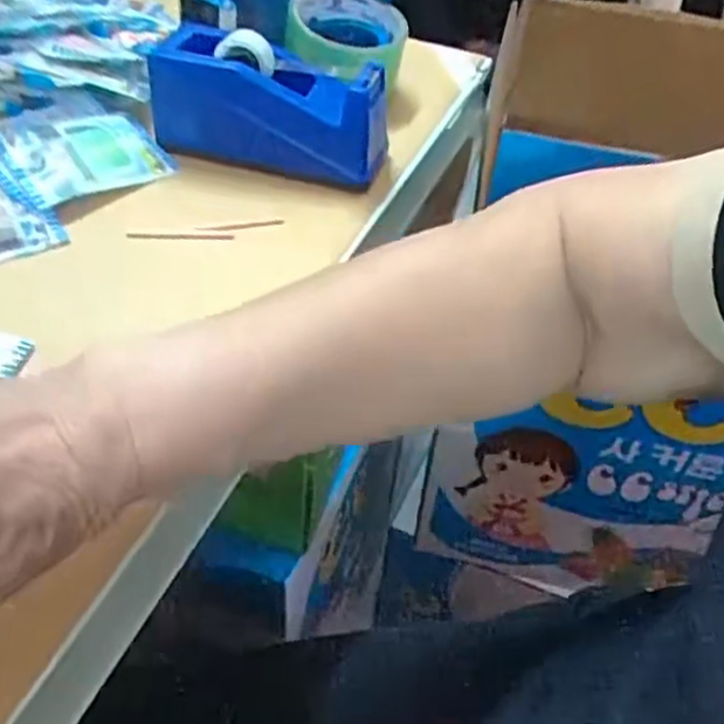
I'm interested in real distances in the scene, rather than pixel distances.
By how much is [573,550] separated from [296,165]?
444 mm

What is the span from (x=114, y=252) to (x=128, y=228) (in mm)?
17

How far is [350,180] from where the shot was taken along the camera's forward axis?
1.719 ft

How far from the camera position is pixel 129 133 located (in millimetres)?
533

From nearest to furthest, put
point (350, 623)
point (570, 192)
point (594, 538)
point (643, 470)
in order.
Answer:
point (570, 192) → point (643, 470) → point (594, 538) → point (350, 623)

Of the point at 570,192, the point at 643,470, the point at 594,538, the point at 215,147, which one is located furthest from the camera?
the point at 594,538

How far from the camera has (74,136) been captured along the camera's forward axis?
0.505 meters

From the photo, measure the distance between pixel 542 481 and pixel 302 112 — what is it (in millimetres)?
376

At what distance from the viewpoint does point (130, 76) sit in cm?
56.2

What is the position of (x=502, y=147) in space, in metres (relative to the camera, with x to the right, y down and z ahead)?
(0.085, -0.129, 0.477)

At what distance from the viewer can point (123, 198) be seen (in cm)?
48.5

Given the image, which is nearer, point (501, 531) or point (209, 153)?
point (209, 153)

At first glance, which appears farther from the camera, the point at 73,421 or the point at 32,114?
the point at 32,114

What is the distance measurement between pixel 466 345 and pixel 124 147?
304 millimetres

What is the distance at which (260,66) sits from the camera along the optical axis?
501 mm

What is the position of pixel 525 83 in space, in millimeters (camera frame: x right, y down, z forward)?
(148, -252, 716)

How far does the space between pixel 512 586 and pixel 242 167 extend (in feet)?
1.696

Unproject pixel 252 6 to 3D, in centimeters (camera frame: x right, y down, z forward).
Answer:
(-8.0, -25.8, 57.8)

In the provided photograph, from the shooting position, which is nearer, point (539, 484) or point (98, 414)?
point (98, 414)

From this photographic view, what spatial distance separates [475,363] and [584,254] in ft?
0.209

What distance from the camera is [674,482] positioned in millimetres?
650

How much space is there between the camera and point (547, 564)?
2.521 feet

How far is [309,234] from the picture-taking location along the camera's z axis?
1.602 ft
